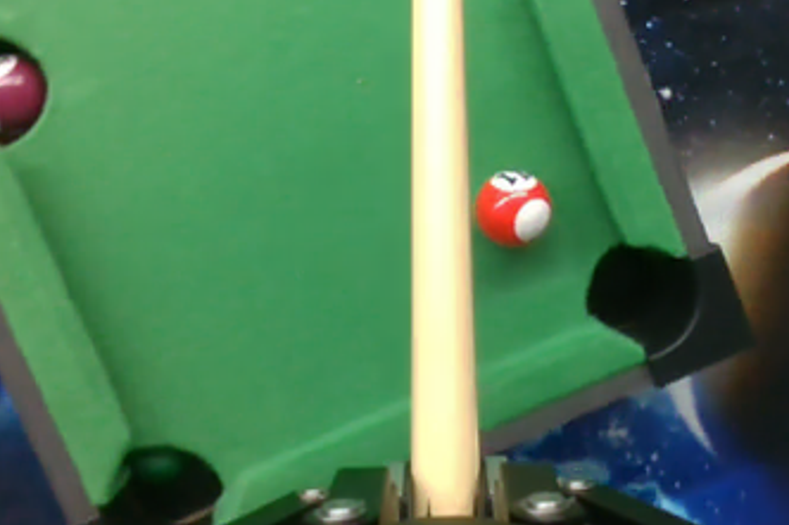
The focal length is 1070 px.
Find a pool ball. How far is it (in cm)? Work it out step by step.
Location: (512, 210)
Edge pixels: (513, 172), (513, 245)
Size in pixels = 245 - 172 = 73 px
Physical size ~ 2.4 cm
Distance from the camera = focal length * physical size / size in pixels = 1070 * 2.4 / 73 = 35.2 cm
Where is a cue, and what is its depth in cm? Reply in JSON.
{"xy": [443, 388], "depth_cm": 16.6}
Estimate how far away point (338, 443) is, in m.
0.353
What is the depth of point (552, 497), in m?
0.149
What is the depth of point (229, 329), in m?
0.357
